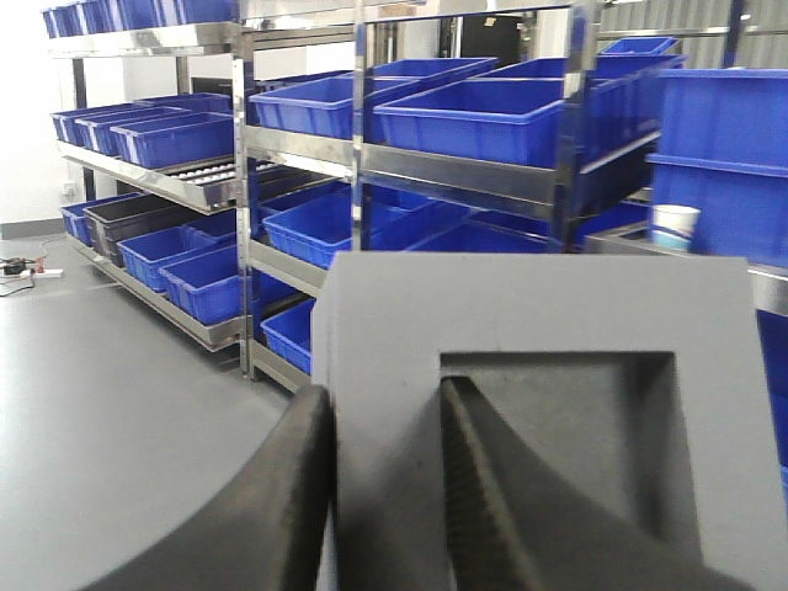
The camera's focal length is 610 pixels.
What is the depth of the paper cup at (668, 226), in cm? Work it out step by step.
True span: about 7.1 cm
Edges: (651, 224), (693, 230)
Span in pixels = sqrt((693 - 651)^2 + (230 - 224)^2) = 42 px
Distance from the camera = focal length * true span / span in pixels = 610 * 7.1 / 42 = 103.1 cm
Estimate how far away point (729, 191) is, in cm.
102.9
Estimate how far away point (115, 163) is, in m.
2.779
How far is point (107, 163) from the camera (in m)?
2.854
